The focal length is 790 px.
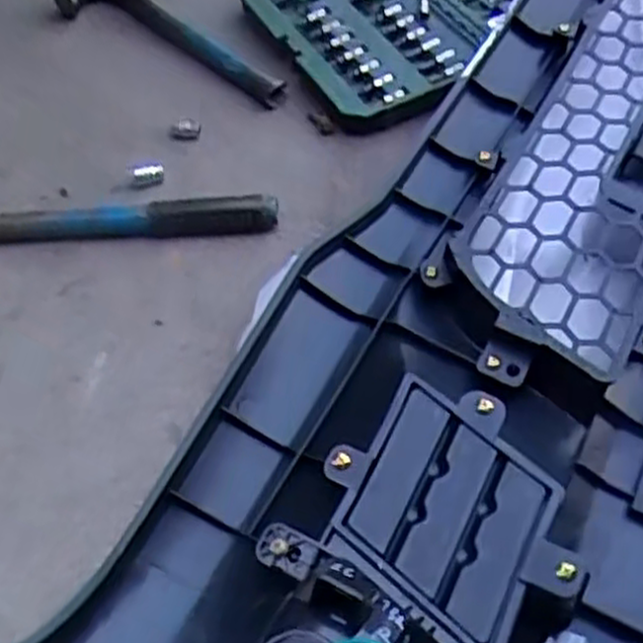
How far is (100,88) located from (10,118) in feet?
0.322

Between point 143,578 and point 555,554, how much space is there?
0.714ft

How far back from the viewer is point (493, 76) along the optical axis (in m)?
0.777

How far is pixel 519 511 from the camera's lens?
1.407 ft

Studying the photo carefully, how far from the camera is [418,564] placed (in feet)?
1.341

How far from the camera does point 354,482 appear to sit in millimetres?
435

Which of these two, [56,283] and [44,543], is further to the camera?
[56,283]

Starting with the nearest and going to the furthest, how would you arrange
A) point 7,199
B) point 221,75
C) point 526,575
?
1. point 526,575
2. point 7,199
3. point 221,75

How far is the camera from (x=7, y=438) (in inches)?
21.78

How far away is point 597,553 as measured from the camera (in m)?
0.455

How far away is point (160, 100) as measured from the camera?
80.0 cm

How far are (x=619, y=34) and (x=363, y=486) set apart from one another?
0.517m

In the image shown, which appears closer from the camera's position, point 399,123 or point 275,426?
point 275,426

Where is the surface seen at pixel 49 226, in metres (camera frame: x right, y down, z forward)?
(-0.229, -0.080, 0.659)

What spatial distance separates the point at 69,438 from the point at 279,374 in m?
0.165

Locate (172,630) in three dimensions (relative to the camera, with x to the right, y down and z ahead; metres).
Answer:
(-0.079, 0.164, 0.416)

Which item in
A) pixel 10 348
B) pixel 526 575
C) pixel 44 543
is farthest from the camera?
pixel 10 348

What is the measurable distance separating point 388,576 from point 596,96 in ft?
1.439

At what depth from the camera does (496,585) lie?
40.2 centimetres

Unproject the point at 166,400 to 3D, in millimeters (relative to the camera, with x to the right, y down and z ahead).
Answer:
(-110, 56, 559)

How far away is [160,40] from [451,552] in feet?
2.225

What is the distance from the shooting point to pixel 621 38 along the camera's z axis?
0.722 m

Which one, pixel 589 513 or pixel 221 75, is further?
pixel 221 75
